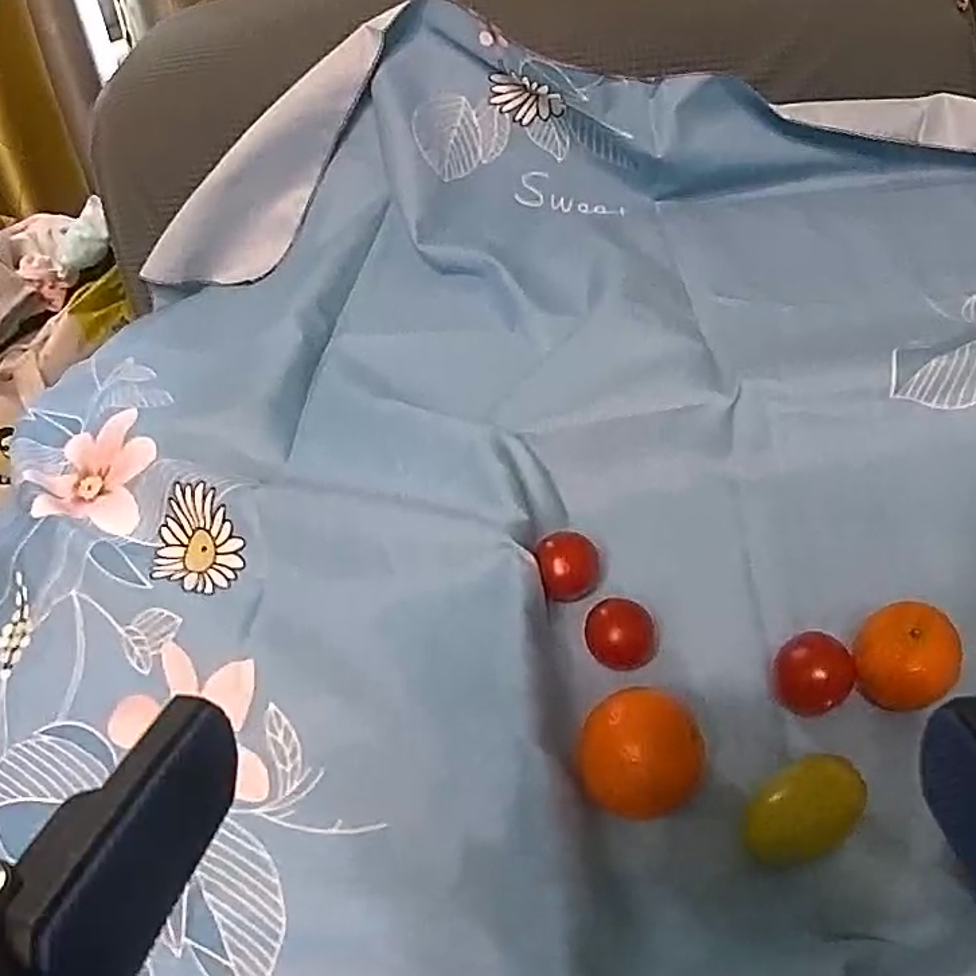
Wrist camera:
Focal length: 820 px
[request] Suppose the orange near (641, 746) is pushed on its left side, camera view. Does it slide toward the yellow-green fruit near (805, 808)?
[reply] yes
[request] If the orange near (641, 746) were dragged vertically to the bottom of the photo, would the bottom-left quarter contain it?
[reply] no
